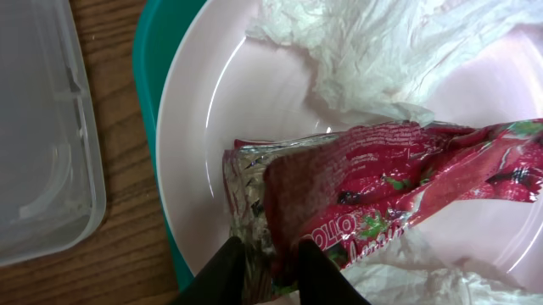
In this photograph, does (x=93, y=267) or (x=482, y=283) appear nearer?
(x=482, y=283)

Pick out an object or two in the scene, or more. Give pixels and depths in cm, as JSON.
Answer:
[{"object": "crumpled white napkin", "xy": [383, 51], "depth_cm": 11.6}, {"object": "round pale plate", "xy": [212, 127], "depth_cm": 12.2}, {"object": "red crinkled snack wrapper", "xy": [399, 183], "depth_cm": 9.3}]

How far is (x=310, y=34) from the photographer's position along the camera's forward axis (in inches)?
4.82

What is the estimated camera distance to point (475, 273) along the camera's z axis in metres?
0.118

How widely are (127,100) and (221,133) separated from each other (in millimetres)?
55

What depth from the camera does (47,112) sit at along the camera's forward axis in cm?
13.2

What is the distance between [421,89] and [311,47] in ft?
0.168

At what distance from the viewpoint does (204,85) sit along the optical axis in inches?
4.67

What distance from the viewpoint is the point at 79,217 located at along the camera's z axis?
13.4cm

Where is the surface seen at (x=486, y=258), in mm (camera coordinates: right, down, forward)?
(95, 47, 121)

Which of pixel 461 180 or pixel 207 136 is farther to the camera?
pixel 207 136

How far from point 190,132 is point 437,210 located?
0.334 feet

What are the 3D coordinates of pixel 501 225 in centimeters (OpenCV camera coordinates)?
(10.1, 3.2, 12.0)

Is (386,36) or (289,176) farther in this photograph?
(386,36)

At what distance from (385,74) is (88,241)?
6.44 inches

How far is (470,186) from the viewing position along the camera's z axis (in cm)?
10.3

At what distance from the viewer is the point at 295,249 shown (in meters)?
0.081

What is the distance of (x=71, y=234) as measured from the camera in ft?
0.447
